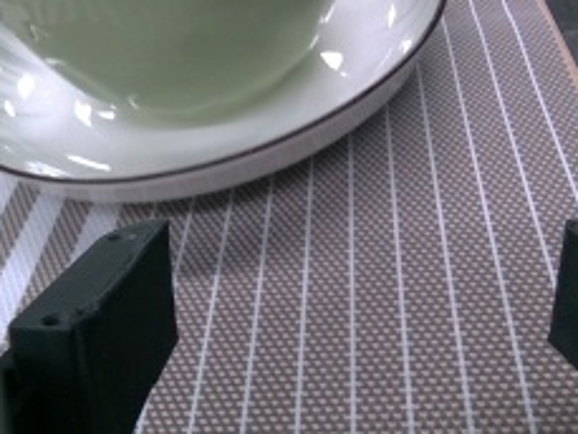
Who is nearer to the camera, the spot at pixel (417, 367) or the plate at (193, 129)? The spot at pixel (417, 367)
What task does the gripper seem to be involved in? Handling dishes on a table
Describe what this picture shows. A pale green bowl sits in a white dish with a dark rim on a brownish-grey woven mat with white stripes, with black gripper fingers at the left and right edges.
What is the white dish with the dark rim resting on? A striped woven placemat or cloth
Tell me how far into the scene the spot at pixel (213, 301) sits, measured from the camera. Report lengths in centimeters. 15.3 centimetres
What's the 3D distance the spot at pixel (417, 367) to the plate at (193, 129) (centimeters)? 11.0 centimetres
